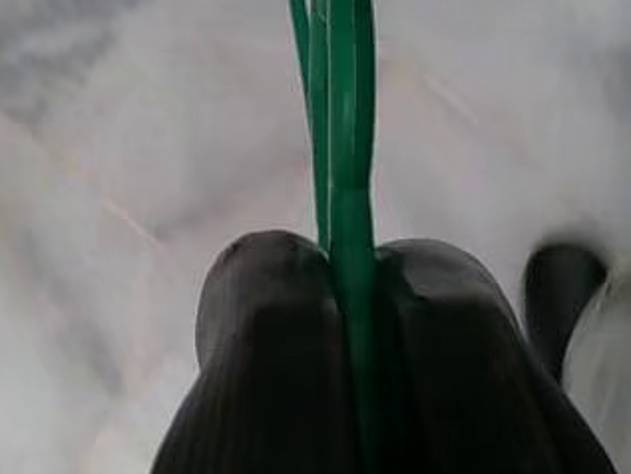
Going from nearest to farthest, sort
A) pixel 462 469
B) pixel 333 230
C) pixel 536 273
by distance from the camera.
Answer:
pixel 462 469 → pixel 333 230 → pixel 536 273

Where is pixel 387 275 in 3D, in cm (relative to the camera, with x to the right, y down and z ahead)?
(0.7, 0.4, 8.2)

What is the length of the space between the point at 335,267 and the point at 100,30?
2.035ft

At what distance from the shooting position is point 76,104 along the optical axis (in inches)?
26.06

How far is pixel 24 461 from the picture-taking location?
677 millimetres

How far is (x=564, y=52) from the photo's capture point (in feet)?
1.99

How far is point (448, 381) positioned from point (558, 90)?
0.58m

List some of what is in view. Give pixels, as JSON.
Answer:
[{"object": "green hanger", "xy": [335, 42]}]

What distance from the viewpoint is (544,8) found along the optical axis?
0.60 m

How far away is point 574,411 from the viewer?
6.8 centimetres

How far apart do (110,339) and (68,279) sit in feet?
0.20

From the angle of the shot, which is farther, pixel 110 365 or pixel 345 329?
pixel 110 365

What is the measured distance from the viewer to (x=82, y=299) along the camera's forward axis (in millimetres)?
667

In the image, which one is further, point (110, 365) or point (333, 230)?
point (110, 365)

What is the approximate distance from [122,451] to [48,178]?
235mm

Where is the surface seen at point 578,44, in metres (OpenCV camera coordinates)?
(0.196, -0.144, 0.604)

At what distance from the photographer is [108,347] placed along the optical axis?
0.66 metres

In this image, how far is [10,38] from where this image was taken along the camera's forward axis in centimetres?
66.8
